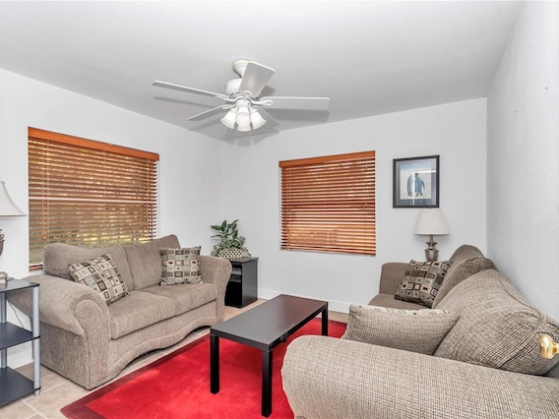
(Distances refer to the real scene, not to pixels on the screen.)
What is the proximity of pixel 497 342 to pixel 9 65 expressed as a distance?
11.8 ft

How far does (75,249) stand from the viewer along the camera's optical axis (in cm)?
278

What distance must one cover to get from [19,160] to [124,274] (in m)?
1.34

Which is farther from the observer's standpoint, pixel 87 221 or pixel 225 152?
pixel 225 152

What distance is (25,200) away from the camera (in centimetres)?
264

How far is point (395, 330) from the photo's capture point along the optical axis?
126cm

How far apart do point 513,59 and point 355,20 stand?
3.42 feet

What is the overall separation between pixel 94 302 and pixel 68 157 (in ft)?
5.27

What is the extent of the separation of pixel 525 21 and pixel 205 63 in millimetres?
2043

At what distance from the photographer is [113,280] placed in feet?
9.04

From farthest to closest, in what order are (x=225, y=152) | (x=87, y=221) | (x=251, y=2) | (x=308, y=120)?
(x=225, y=152)
(x=308, y=120)
(x=87, y=221)
(x=251, y=2)

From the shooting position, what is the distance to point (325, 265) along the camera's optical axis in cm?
414

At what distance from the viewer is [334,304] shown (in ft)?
13.2

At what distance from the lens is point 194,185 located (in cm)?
444

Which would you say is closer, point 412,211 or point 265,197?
point 412,211

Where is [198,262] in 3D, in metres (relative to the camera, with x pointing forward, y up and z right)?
(3.50, -0.60, -0.92)

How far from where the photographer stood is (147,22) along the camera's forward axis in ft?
6.25

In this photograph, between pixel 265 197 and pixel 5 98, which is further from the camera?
pixel 265 197

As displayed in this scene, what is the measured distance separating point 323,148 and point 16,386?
3.77 meters

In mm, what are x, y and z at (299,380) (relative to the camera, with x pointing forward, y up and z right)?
(1141, -630, 74)

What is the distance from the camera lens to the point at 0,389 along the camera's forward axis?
84.1 inches

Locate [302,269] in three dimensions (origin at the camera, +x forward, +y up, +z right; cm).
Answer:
(431, -83, 32)

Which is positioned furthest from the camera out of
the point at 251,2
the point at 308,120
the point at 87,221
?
the point at 308,120
